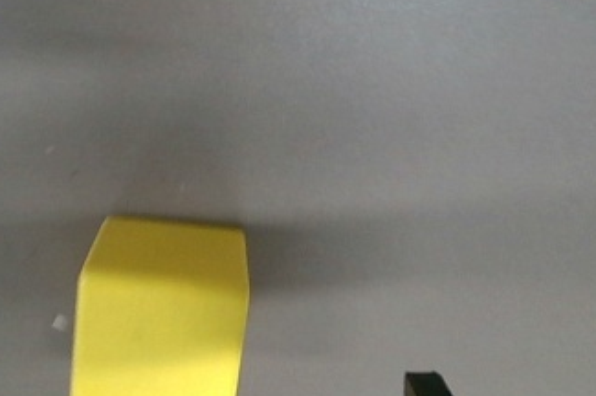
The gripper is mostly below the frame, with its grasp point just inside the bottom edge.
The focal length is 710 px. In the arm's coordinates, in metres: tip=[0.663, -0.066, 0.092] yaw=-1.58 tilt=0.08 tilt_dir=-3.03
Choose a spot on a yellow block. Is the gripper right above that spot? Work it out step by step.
Yellow block: pixel (162, 299)
Spot straight below the gripper: (203, 300)
Gap right in the picture ≈ -0.012 m
Gap up in the picture ≈ 0.000 m
Picture right, in the arm's axes = (cos(yaw), sin(yaw)) = (cos(-1.58), sin(-1.58)) = (-0.009, -1.000)
Picture up, in the arm's axes = (-sin(yaw), cos(yaw)) = (1.000, -0.009)
Move = gap right × picture right + gap up × picture up = -0.012 × (-0.009, -1.000) + 0.000 × (1.000, -0.009) = (0.000, 0.012) m
Target = tip + move = (0.663, -0.066) + (0.000, 0.012) = (0.663, -0.054) m
Length of the move = √(0.000² + 0.012²) = 0.012 m
Lined up (within 0.02 m)? 0.012 < 0.02, so yes
